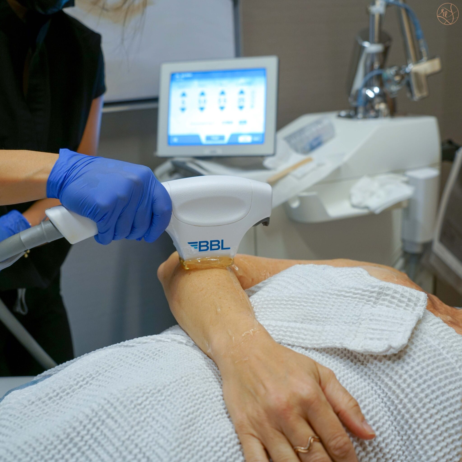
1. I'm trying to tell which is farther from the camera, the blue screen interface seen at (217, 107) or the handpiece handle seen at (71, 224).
blue screen interface
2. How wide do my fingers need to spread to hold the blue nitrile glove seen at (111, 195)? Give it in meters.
0.096
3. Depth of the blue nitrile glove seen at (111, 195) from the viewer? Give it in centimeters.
72.6
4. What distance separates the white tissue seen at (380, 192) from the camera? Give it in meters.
1.166
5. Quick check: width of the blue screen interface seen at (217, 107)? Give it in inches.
7.2
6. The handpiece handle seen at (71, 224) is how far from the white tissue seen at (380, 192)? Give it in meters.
0.643
